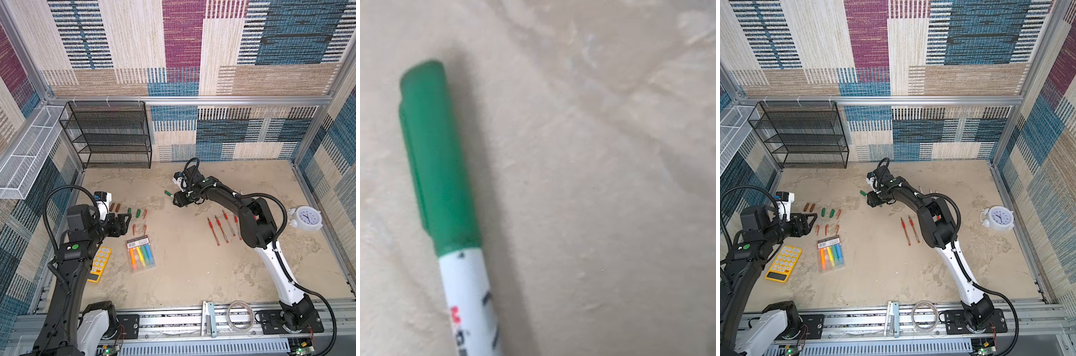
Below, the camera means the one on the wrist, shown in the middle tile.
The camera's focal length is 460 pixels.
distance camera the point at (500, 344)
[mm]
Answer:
around 98 mm
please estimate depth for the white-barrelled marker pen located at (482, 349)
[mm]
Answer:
around 95 mm
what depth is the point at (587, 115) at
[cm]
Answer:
around 11.1 cm
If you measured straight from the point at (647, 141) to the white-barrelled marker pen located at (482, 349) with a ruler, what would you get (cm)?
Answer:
around 5.5 cm
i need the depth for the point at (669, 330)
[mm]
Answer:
around 99 mm
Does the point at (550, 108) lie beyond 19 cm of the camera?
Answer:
no
